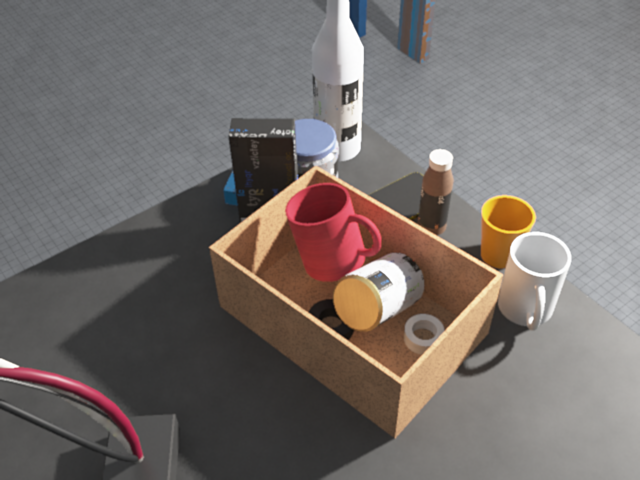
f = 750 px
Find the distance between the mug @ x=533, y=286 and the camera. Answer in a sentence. From where the picture was taken, the mug @ x=533, y=286 is about 93.5cm away.
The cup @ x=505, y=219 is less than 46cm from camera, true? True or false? False.
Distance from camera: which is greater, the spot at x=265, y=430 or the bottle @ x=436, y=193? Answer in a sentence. In this photo, of the spot at x=265, y=430 and the bottle @ x=436, y=193, the more distant one is the bottle @ x=436, y=193.
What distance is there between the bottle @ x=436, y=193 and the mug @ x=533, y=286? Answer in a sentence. The real-world distance between the bottle @ x=436, y=193 and the mug @ x=533, y=286 is approximately 19.3cm.
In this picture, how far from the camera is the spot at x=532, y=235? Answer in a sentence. The distance from the camera to the spot at x=532, y=235 is 96.7cm.
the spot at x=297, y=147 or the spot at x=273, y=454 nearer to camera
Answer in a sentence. Comparing the spot at x=297, y=147 with the spot at x=273, y=454, the nearer to the camera is the spot at x=273, y=454.
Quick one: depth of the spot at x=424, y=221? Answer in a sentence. Looking through the camera, the spot at x=424, y=221 is about 109.2cm away.
